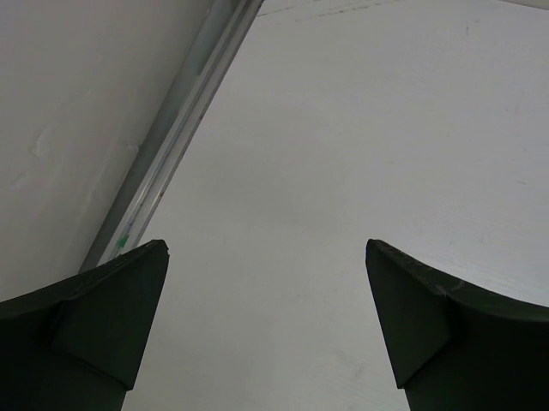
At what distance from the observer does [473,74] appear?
1.437 feet

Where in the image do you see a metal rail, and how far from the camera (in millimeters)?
[175, 136], 449 millimeters

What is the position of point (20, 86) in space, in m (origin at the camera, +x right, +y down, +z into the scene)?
(-0.222, -0.107, 0.287)

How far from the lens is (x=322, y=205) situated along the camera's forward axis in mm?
396

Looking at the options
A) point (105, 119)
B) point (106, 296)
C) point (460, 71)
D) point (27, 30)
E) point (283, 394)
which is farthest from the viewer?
point (460, 71)

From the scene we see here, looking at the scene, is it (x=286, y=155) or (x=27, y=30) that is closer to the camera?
(x=27, y=30)

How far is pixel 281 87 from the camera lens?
0.45 m

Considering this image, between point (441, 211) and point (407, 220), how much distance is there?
41mm

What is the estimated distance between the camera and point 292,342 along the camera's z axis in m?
0.35

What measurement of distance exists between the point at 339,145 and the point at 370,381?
26.7cm

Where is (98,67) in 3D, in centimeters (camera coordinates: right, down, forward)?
(-19.5, -15.6, 36.2)

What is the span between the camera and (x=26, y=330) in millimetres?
69

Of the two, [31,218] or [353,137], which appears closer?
[31,218]

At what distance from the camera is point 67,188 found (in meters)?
0.38

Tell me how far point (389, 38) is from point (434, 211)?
0.847 feet

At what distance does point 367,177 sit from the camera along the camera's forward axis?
15.87 inches

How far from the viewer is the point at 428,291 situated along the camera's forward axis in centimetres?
8.8

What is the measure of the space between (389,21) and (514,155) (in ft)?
0.82
